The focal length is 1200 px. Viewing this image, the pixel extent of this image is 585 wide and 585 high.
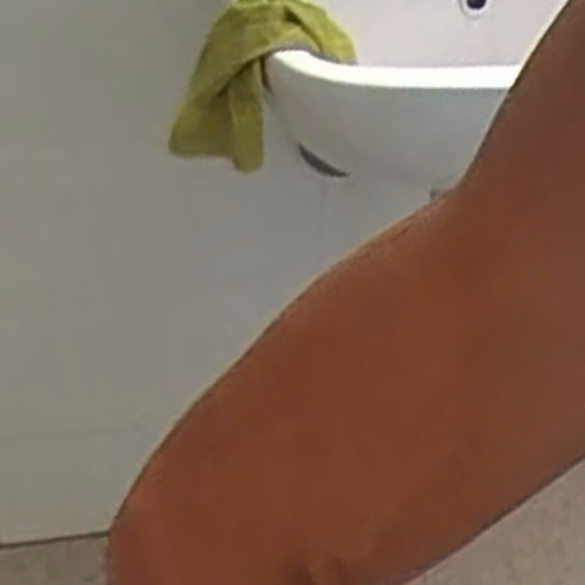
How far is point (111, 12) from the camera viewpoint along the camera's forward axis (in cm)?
131.6

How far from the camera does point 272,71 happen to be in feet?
2.921

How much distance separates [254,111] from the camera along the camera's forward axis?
36.10 inches

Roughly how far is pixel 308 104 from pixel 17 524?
2.877 feet

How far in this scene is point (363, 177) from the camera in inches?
39.21

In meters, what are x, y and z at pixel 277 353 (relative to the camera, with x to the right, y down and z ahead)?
(-0.004, 0.017, 0.329)

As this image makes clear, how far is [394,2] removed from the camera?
108.2 cm

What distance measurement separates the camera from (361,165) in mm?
985

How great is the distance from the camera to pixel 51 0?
47.93 inches

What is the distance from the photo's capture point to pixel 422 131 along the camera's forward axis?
0.979 meters

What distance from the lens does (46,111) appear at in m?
1.399

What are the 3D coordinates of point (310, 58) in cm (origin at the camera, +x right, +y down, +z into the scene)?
(1.3, -17.2, 88.1)

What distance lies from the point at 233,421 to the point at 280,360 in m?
0.022

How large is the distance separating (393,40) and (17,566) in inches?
34.12

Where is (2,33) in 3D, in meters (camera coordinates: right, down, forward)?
(-0.294, -0.263, 1.230)

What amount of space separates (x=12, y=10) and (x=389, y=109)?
0.452m
